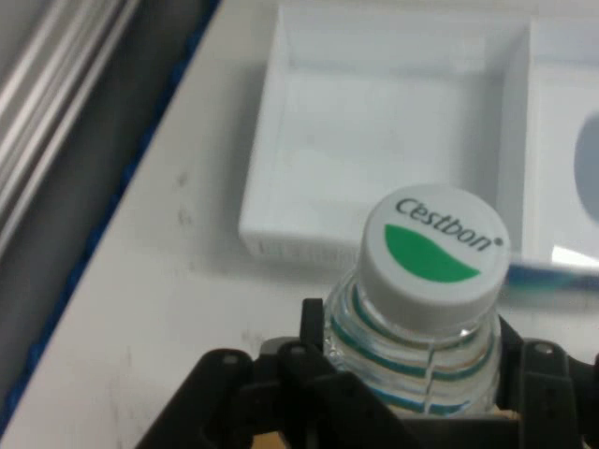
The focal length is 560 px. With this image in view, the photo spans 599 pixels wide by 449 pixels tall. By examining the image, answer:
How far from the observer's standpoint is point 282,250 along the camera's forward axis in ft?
1.409

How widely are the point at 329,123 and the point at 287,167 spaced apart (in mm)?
55

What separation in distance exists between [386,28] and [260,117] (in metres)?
0.136

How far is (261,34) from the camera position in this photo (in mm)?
534

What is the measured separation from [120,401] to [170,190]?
17.7 cm

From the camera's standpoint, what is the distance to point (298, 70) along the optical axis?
0.518 m

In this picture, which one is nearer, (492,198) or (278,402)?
(278,402)

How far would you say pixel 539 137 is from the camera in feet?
1.324

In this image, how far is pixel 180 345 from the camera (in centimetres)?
45.1

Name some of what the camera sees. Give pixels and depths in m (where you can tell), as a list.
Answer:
- cap [435, 248]
- box [374, 130]: 0.494 m

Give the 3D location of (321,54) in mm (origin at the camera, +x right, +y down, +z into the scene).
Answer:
(19, -150, 504)

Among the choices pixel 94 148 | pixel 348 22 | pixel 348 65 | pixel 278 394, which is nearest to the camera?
pixel 278 394

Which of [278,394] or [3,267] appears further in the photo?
[3,267]

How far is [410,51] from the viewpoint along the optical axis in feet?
1.610

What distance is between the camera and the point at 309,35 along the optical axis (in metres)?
0.479

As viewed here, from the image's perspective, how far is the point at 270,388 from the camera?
4.98 inches

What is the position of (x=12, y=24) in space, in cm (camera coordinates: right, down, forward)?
(-25.0, -17.4, 49.7)

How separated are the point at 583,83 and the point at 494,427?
381 mm
